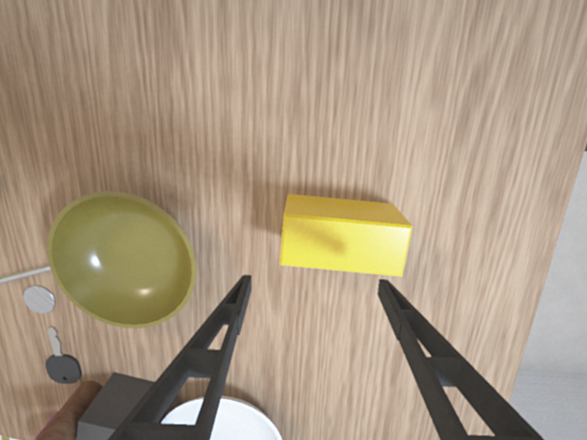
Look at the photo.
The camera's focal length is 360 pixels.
> How far from the camera would you say the bowl at x=121, y=259 is?
10.1 inches
> What's the distance from my viewpoint to the spot at pixel x=111, y=373?
11.6 inches
> Depth estimate for the block at x=344, y=235, please.
7.8 inches
> What depth does the camera see the key at x=61, y=362 at?
11.4 inches
> Estimate the distance that separates the key at x=61, y=362 and the bowl at x=121, y=259.
4.5 inches
> At what distance from the camera does the cube at x=110, y=410 appear?
10.3 inches
